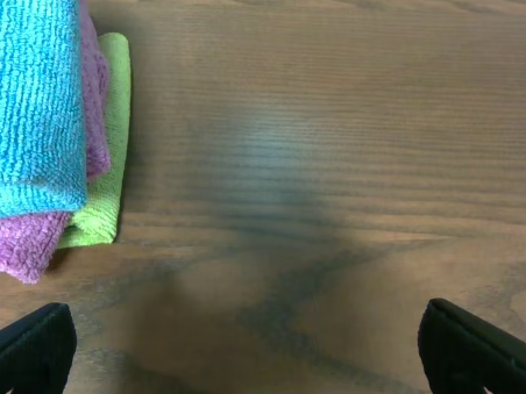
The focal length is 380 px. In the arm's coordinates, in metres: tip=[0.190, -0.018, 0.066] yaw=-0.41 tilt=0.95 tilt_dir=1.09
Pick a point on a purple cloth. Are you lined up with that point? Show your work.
Purple cloth: pixel (8, 244)
Spot straight below the gripper: (221, 348)
Gap right in the picture ≈ -0.082 m
Gap up in the picture ≈ 0.031 m
Picture right, in the arm's axes = (cos(yaw), sin(yaw)) = (cos(-0.41), sin(-0.41)) = (0.917, -0.399)
Picture up, in the arm's axes = (-sin(yaw), cos(yaw)) = (0.399, 0.917)
Move = gap right · picture right + gap up · picture up = -0.082 · (0.917, -0.399) + 0.031 · (0.399, 0.917) = (-0.063, 0.061) m
Target = tip + move = (0.190, -0.018) + (-0.063, 0.061) = (0.127, 0.043) m
Length of the move = √((-0.063)² + 0.061²) = 0.088 m
Lined up (within 0.02 m)? 0.088 ≥ 0.02, so no
